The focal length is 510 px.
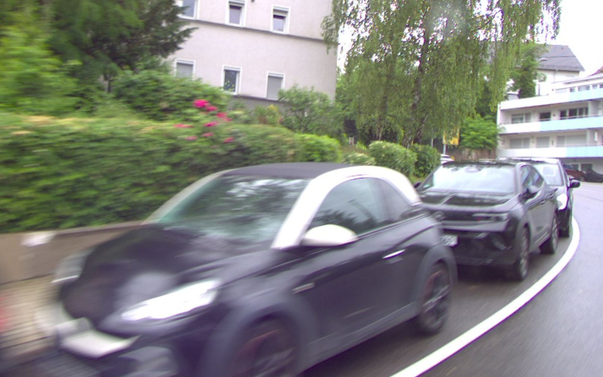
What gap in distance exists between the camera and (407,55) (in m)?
18.3

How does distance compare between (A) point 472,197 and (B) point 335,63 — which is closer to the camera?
(A) point 472,197

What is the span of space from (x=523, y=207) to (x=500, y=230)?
0.55 m

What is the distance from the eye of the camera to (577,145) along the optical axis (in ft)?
180

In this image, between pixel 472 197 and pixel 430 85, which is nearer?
pixel 472 197

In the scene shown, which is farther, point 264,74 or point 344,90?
point 264,74

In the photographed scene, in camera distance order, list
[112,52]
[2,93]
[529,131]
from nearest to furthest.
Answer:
1. [2,93]
2. [112,52]
3. [529,131]

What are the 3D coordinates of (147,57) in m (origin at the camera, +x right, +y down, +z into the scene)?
(-4.78, -3.91, 15.14)

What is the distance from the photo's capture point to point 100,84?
12.2 metres

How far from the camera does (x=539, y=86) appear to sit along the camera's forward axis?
225ft

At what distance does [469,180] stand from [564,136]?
180ft

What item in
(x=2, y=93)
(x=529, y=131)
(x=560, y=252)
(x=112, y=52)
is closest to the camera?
(x=2, y=93)

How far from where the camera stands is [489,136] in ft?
203

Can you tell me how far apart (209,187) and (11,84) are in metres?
4.34

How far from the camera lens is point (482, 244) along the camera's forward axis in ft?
22.1

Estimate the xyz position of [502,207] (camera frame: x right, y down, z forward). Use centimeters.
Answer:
(250, 22, 686)

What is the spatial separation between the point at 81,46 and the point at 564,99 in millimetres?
54049

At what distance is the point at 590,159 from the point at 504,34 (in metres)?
42.6

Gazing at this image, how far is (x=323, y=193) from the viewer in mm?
3658

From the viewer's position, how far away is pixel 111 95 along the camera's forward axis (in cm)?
981

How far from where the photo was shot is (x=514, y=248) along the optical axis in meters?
6.75

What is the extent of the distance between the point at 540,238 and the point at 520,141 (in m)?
59.3

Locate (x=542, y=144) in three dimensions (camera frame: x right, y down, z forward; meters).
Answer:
(26.26, -4.80, 60.19)
